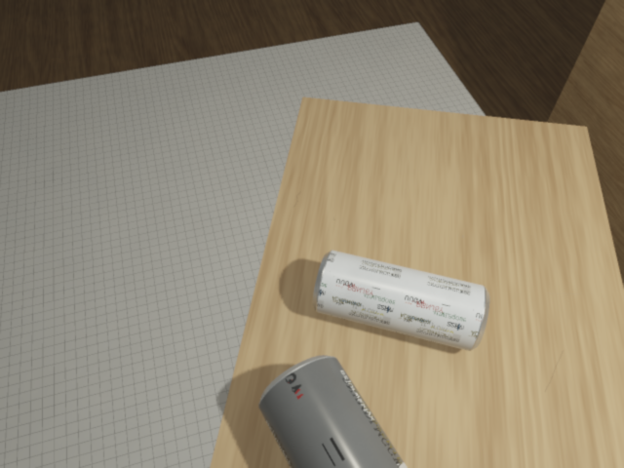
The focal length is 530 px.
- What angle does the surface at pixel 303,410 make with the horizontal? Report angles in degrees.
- 20 degrees.
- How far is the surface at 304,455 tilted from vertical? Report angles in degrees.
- 44 degrees.
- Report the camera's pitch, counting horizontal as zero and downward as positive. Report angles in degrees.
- 54 degrees.
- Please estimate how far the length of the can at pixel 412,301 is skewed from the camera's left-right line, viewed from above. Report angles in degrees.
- 16 degrees.
